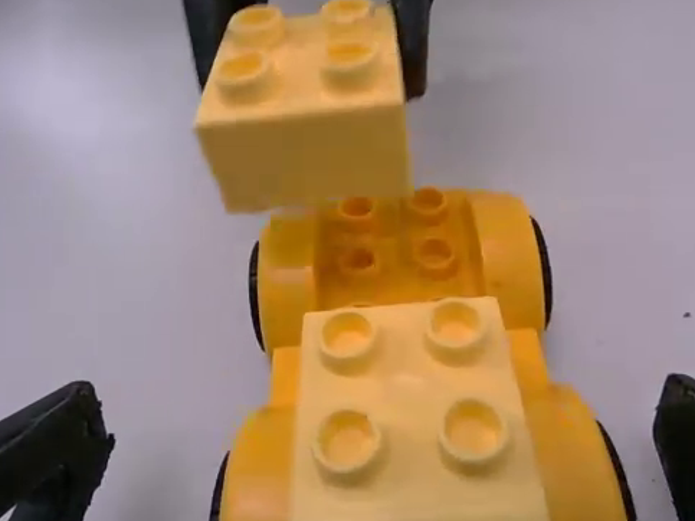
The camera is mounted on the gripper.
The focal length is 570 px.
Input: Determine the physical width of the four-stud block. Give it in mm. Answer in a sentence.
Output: I'd say 32 mm.
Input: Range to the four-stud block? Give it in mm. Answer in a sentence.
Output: Its depth is about 86 mm.
